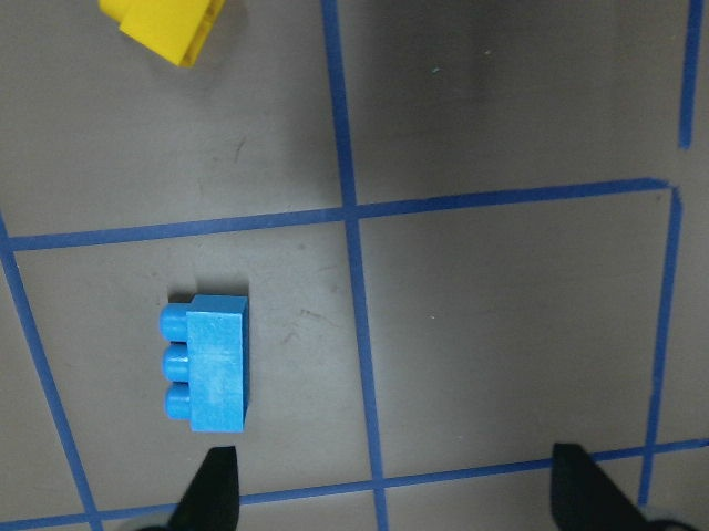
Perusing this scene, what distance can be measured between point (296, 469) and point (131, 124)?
0.969ft

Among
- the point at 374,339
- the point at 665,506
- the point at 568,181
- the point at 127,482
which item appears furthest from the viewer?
the point at 665,506

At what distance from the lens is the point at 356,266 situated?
0.374 metres

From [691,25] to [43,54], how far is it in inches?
16.29

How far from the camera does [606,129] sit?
35.4cm

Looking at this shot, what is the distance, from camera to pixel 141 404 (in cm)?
39.9

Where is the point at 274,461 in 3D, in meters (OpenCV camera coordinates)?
(-0.069, 0.161, 0.426)

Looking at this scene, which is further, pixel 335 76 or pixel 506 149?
pixel 506 149

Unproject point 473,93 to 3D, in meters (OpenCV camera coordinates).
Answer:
(0.077, -0.115, 0.340)

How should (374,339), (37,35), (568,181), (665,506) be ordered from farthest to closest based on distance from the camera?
(665,506) → (374,339) → (568,181) → (37,35)

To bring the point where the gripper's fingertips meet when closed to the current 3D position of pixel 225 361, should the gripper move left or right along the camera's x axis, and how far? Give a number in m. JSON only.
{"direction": "left", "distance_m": 0.104}

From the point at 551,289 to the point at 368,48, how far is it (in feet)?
0.720

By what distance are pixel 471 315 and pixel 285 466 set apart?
7.82 inches

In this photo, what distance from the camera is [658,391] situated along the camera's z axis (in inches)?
16.87

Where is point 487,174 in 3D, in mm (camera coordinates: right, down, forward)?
(91, -65, 358)

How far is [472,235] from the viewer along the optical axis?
1.221 feet

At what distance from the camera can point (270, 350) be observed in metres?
0.392

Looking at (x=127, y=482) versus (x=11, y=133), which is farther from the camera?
(x=127, y=482)

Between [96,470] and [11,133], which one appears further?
[96,470]

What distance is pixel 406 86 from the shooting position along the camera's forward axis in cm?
33.6

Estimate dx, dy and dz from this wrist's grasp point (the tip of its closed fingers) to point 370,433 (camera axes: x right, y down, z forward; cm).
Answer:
(-0.2, 7.9, 26.3)

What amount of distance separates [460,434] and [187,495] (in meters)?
0.347

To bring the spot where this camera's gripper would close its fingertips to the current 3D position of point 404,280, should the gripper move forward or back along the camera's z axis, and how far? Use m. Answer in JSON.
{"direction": "forward", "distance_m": 0.220}

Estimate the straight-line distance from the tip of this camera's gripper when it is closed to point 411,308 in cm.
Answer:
23.1

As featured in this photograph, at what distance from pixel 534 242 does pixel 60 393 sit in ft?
1.229

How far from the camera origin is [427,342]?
1.308 feet

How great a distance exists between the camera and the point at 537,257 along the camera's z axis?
1.250ft
